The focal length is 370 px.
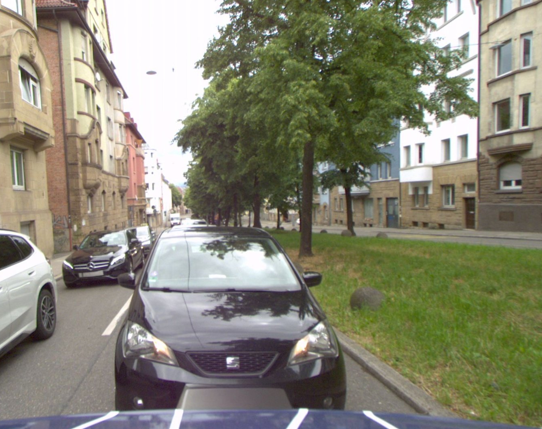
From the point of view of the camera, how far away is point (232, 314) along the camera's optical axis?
2.82 meters

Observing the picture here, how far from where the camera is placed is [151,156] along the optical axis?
6883 centimetres

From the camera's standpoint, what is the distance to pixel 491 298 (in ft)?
21.1

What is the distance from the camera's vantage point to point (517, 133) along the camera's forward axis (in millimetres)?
24007

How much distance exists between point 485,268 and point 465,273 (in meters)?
0.70

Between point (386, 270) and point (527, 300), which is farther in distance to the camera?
point (386, 270)

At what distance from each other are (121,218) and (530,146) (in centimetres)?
2919

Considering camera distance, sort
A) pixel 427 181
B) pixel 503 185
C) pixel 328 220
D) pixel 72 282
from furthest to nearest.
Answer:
pixel 328 220
pixel 427 181
pixel 503 185
pixel 72 282

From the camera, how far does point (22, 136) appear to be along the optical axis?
37.8 feet

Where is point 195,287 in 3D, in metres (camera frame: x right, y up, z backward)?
(-0.92, -0.85, -4.18)

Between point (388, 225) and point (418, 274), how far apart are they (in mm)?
29844

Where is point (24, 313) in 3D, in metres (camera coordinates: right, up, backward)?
(-3.02, -1.20, -3.86)

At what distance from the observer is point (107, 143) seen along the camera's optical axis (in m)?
28.6

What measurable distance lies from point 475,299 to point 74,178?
20.3 metres

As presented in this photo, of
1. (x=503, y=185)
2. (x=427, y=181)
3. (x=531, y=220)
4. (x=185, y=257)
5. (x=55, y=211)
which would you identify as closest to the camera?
(x=185, y=257)

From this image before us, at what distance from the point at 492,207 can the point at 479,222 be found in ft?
4.65

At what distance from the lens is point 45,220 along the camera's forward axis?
578 inches

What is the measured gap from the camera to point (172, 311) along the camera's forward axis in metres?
2.75

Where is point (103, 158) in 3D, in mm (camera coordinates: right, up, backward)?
(-13532, 4567, -27194)

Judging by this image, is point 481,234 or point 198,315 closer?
point 198,315

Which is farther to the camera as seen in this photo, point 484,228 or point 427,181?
point 427,181

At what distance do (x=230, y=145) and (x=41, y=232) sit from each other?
915 cm

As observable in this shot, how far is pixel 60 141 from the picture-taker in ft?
64.9
